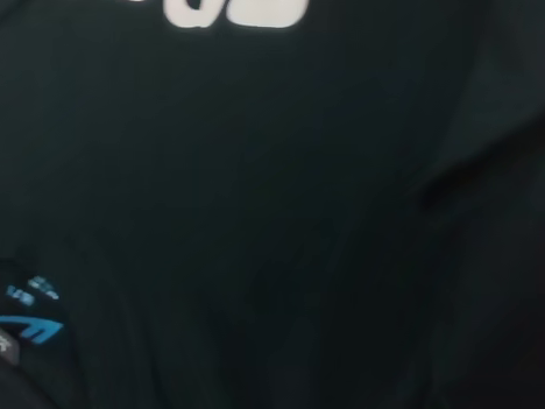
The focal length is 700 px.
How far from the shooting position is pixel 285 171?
0.25 meters

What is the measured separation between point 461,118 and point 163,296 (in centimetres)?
12.4

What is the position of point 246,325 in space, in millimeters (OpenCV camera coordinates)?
(-9, 42, 243)

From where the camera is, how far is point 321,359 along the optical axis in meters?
0.23

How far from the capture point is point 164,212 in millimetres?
273

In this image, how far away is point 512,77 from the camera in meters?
0.22

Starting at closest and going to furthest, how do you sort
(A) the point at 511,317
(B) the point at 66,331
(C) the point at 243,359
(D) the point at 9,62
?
1. (A) the point at 511,317
2. (C) the point at 243,359
3. (B) the point at 66,331
4. (D) the point at 9,62

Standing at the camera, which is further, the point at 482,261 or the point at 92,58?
the point at 92,58

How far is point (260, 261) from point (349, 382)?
0.05 m

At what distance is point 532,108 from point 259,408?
126 mm

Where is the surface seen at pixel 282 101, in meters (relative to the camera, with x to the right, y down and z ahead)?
(0.004, -0.037, 0.257)

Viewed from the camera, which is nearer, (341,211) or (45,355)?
(341,211)

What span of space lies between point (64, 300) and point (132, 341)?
0.137ft

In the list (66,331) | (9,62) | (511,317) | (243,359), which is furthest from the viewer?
(9,62)

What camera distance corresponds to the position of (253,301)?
0.24 meters

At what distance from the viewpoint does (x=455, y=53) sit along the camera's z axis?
0.23 meters

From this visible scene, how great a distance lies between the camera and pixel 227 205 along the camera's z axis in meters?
0.26

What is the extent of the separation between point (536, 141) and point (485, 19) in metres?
0.04

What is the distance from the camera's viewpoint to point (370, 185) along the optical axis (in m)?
0.23

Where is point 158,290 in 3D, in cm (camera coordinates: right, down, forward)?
(-4.3, 3.3, 26.4)

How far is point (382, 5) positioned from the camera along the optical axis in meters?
0.24

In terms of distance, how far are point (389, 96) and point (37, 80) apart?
176 millimetres

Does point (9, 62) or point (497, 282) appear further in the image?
point (9, 62)
